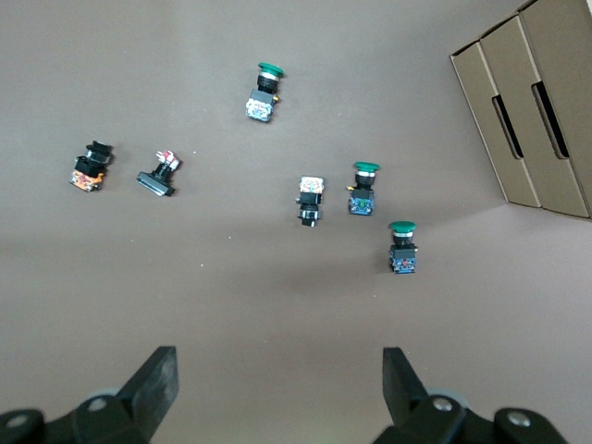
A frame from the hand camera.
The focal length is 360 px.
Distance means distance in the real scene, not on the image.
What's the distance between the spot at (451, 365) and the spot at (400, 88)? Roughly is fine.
Estimated: 468 mm.
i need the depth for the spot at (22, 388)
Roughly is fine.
648 mm, roughly.
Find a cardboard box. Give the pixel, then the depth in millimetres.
(532, 111), 401 mm
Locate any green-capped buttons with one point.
(404, 246)
